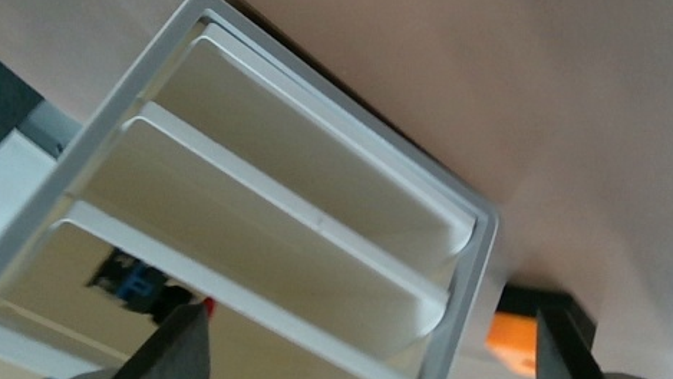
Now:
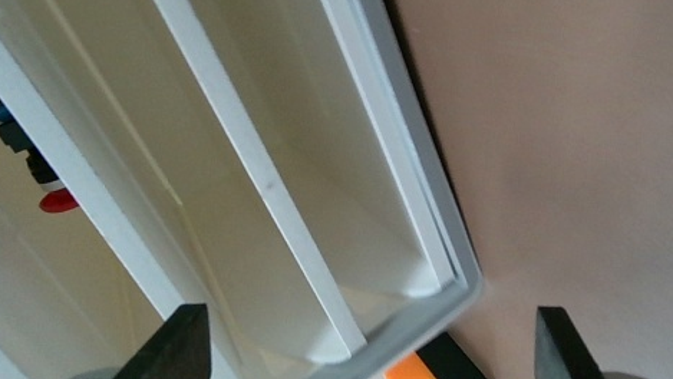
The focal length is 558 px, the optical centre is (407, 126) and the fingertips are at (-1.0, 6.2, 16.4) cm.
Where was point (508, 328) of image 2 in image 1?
[543, 232]
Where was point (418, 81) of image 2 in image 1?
[366, 103]
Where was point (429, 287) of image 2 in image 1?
[465, 237]
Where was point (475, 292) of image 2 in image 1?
[495, 217]
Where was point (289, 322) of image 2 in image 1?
[392, 325]
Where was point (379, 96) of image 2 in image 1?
[348, 127]
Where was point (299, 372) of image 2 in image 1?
[420, 348]
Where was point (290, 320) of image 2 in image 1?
[392, 323]
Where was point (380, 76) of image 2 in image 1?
[341, 113]
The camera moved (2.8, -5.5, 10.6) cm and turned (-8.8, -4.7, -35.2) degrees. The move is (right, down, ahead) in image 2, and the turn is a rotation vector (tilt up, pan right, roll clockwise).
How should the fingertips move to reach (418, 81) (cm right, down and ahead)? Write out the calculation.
In image 1: (366, 103)
Lens distortion: small
With the camera's turn undone = (366, 103) rotated by (8.8, 4.7, 35.2) degrees = (456, 15)
Shift in y = 15 - 81 = -66 px
Pixels from centre = 15 - 126 = -111 px
Depth = (focal length * move down - pixels from centre * move ahead) / shift = (558 * (-5.5) - (-111) * 10.6) / (-66) = (-3069 - (-1176.6)) / (-66) = -1892.4 / (-66) = 28.7 cm
Right of the camera = (x - centre x) * depth / focal length = (418 - 407) * 28.7 / 558 = 0.6 cm
Down from the camera = (y - centre y) * depth / focal length = (81 - 126) * 28.7 / 558 = -2.3 cm
From the fingertips = (right, down, depth) - fingertips = (0.6, -2.3, 28.7) - (-1.0, 6.2, 16.4) = (1.6, -8.5, 12.3) cm
If I closed now, would that point be between the fingertips? no
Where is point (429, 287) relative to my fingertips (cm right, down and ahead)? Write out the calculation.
In image 1: (465, 237)
Lens distortion: small
With the camera's turn undone = (465, 237) rotated by (8.8, 4.7, 35.2) degrees = (459, 182)
Shift in y = 182 - 287 = -105 px
Pixels from centre = 182 - 126 = 56 px
Depth = (focal length * move down - pixels from centre * move ahead) / shift = (558 * (-5.5) - 56 * 10.6) / (-105) = (-3069 - 593.6) / (-105) = -3662.6 / (-105) = 34.9 cm
Right of the camera = (x - centre x) * depth / focal length = (429 - 407) * 34.9 / 558 = 1.4 cm
Down from the camera = (y - centre y) * depth / focal length = (287 - 126) * 34.9 / 558 = 10.1 cm
From the fingertips = (right, down, depth) - fingertips = (1.4, 10.1, 34.9) - (-1.0, 6.2, 16.4) = (2.4, 3.9, 18.5) cm
If I closed now, would that point be between the fingertips? no
